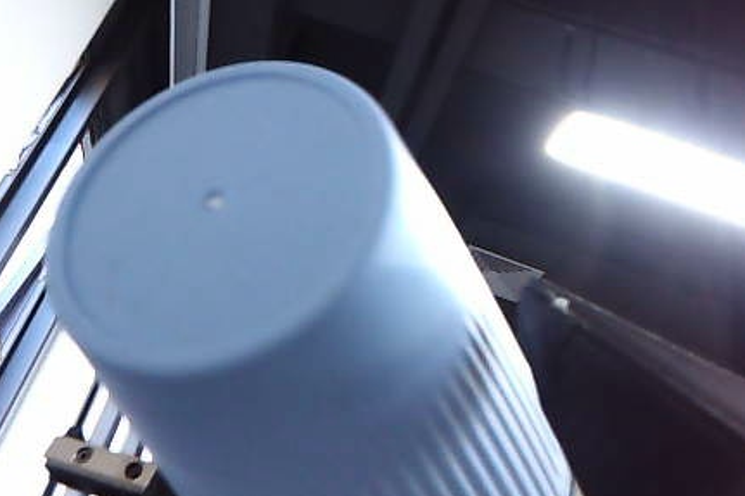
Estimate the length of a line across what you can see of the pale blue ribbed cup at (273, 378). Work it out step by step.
Real size ≈ 5.3 cm
Edge pixels: (154, 453), (471, 255)
Size in the image = √((471 − 154)² + (453 − 255)²) = 374 px
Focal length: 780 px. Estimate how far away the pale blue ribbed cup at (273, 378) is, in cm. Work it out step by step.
Depth = focal length × real size / size in the image = 780 × 5.3 / 374 = 11.1 cm
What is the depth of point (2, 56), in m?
1.267
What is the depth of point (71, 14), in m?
1.483
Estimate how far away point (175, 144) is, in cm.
12.0
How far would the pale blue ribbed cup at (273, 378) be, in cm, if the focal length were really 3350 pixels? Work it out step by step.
Depth = focal length × real size / size in the image = 3350 × 5.3 / 374 = 47.5 cm
